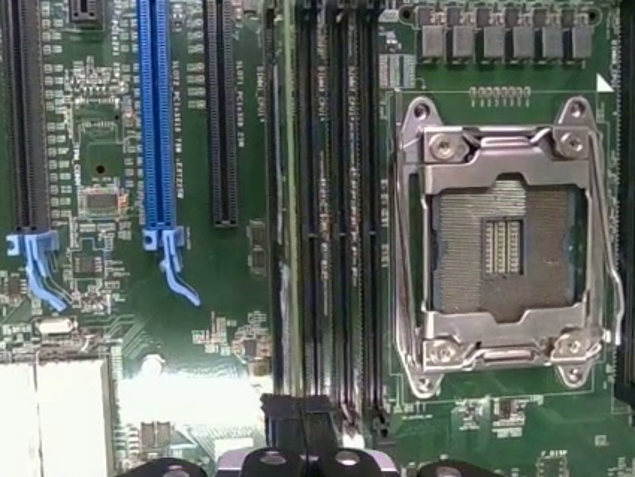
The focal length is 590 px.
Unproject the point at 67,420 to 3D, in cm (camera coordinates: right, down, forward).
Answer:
(-8.0, 5.9, 18.3)

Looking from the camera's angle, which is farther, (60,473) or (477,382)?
(477,382)

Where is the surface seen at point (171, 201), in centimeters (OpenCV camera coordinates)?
(-4.7, -1.2, 18.5)

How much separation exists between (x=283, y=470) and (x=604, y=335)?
0.15 metres

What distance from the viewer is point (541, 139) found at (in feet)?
0.68

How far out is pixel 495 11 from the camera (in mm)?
204

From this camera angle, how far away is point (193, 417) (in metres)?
0.20

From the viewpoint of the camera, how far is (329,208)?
199 mm

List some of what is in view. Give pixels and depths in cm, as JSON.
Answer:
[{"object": "open processor socket", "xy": [502, 242], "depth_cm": 20.8}, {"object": "ram", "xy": [283, 177], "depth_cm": 19.6}]

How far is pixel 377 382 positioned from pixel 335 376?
1.5 cm

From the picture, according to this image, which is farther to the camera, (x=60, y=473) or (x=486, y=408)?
(x=486, y=408)

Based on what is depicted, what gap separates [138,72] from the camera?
0.19m

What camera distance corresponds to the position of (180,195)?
0.19m

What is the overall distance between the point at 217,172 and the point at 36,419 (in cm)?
9.8

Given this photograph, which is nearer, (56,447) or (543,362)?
(56,447)

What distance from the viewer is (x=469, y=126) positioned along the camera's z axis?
205 mm

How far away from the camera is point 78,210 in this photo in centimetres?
18.7

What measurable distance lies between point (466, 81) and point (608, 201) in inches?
2.64
